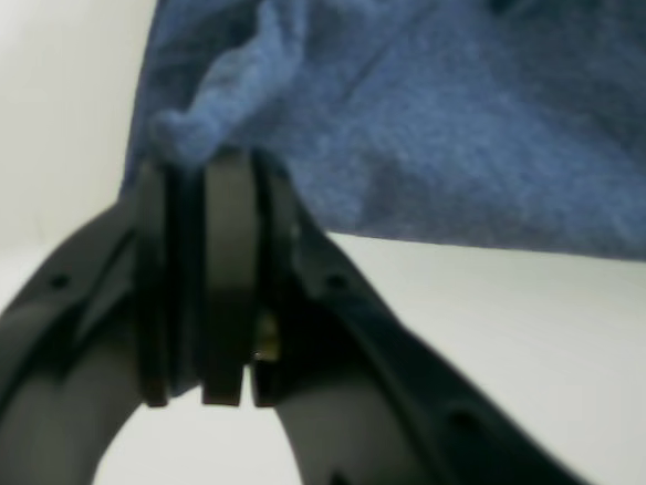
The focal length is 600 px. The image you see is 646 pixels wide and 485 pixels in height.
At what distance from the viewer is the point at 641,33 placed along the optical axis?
165 millimetres

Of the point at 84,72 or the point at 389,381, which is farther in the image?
the point at 84,72

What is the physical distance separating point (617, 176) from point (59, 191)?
0.165 metres

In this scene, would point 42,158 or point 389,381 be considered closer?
point 389,381

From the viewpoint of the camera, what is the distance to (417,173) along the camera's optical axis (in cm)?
16.2

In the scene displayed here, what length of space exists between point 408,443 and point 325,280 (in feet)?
0.100

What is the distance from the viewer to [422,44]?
0.529ft

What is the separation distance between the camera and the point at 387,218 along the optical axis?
6.59 inches

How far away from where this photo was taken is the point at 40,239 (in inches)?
7.70

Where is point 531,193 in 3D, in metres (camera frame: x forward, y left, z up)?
(0.167, -0.052, 0.013)

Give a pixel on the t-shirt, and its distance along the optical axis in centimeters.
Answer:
(483, 39), 16.4 centimeters

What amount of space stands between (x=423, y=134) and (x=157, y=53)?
0.074 meters

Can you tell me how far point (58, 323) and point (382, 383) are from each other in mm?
40

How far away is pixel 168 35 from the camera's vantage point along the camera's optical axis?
159 mm

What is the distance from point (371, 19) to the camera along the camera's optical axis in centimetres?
15.2

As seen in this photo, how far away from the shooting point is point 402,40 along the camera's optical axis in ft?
0.520

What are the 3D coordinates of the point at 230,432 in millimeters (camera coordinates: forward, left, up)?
(205, 32, -65)

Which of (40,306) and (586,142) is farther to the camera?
(586,142)
